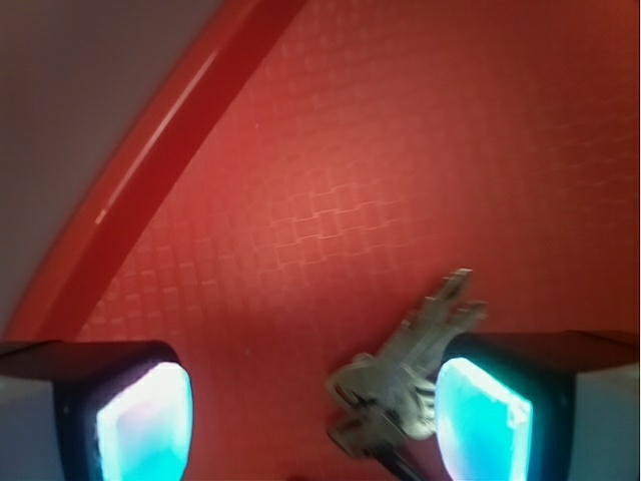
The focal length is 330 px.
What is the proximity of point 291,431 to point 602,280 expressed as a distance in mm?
138

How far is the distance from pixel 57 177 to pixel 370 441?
16.5 centimetres

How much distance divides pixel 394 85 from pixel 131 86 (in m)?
0.108

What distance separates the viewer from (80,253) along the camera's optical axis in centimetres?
12.8

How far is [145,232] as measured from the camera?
133 millimetres

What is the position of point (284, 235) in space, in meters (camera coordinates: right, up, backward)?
(-0.008, 0.004, -0.130)

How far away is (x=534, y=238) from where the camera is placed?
0.410 feet

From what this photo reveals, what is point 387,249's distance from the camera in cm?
12.8

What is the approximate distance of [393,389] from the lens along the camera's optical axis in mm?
118

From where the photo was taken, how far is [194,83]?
128 millimetres

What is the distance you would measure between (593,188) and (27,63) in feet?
0.829

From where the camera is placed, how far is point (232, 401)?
12.8 cm

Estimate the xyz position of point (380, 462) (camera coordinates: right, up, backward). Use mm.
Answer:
(29, -82, -120)

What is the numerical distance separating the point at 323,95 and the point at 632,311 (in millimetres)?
155

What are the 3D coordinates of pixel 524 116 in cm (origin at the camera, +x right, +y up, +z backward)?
(8.9, 5.2, -12.7)

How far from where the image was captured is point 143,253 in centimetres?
13.2

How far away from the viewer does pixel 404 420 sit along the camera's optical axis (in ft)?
0.386

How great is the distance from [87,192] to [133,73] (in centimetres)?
5.3
